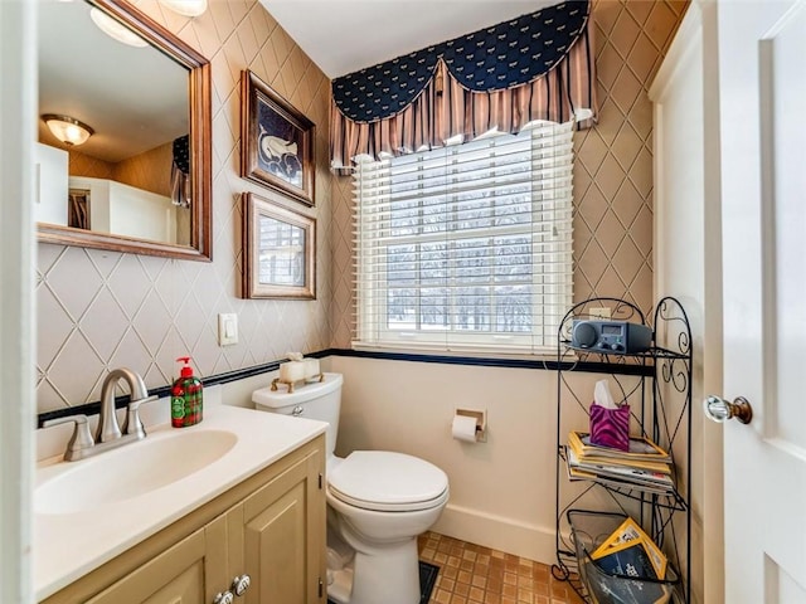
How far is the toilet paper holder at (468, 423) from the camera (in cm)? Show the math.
Endpoints: (451, 425), (486, 425)
Actual size: about 16.0 cm
Apparent size = 486 - 451 = 35 px
Focal length: about 330 px
Depth = focal length * actual size / apparent size = 330 * 16.0 / 35 = 150.9 cm
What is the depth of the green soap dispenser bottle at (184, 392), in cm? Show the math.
Endpoints: (187, 356), (186, 427)
Actual size: about 20.9 cm
Apparent size = sqrt((187 - 186)^2 + (427 - 356)^2) = 71 px
Depth = focal length * actual size / apparent size = 330 * 20.9 / 71 = 97.1 cm
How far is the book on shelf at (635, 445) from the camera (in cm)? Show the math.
Endpoints: (567, 442), (668, 453)
Actual size: about 36.2 cm
Apparent size = sqrt((668 - 567)^2 + (453 - 442)^2) = 102 px
Depth = focal length * actual size / apparent size = 330 * 36.2 / 102 = 117.1 cm
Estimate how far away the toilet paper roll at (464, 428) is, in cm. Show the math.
Endpoints: (464, 415), (464, 441)
Actual size: about 11.5 cm
Apparent size = 441 - 415 = 26 px
Depth = focal length * actual size / apparent size = 330 * 11.5 / 26 = 146.0 cm
